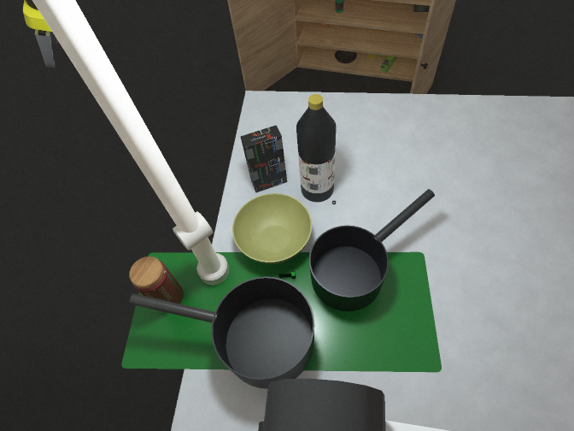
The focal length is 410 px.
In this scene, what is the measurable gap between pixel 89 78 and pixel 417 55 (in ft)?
6.970

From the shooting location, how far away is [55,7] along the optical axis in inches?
18.56

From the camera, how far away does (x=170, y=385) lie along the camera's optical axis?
1600 millimetres

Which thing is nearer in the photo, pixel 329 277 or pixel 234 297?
pixel 234 297

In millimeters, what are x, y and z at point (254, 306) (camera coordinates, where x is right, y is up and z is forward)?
(-74, -206, 926)

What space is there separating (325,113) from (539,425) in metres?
0.739

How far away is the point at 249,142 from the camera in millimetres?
952

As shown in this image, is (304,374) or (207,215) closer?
(304,374)

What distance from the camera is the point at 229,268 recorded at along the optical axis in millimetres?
980

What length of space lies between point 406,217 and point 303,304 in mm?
297

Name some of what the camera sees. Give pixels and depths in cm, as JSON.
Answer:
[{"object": "pot", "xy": [255, 328], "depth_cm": 89.9}, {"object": "jar", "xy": [155, 280], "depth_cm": 82.2}, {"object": "bowl", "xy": [272, 228], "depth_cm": 103.2}, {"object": "box", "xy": [265, 158], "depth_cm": 100.1}]

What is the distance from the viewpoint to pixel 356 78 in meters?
2.461

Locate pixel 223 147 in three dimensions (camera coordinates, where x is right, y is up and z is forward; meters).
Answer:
(-0.347, 0.371, 2.239)

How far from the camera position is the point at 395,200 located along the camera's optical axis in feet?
3.457

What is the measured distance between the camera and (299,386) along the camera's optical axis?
29.5 cm

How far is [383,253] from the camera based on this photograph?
2.906ft

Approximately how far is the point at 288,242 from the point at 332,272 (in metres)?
0.134

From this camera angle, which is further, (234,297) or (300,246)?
(300,246)
